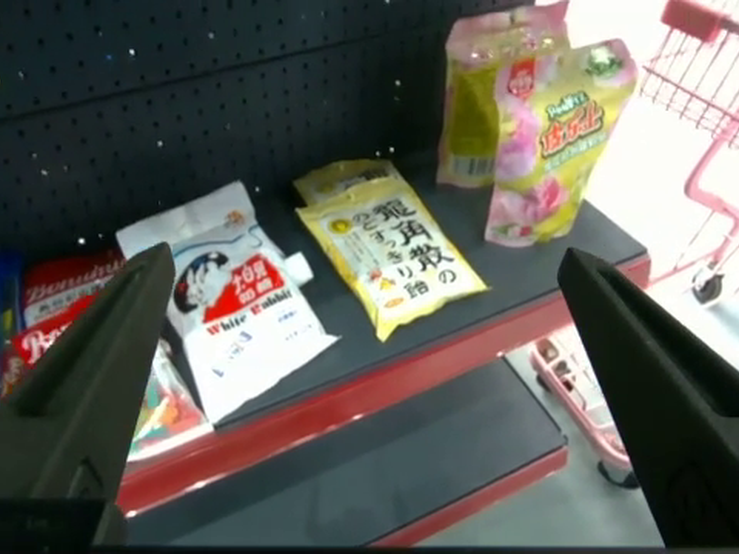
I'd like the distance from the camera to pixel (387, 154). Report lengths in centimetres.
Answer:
69.4 centimetres
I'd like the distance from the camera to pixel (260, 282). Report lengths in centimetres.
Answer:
47.9 centimetres
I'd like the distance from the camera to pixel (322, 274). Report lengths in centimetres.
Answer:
53.7 centimetres
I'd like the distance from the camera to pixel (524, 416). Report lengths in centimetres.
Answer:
88.0 centimetres
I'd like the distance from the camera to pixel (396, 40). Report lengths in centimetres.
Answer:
58.6 centimetres
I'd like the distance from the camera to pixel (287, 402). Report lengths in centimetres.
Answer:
44.6 centimetres
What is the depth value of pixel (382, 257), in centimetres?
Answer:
52.7 centimetres
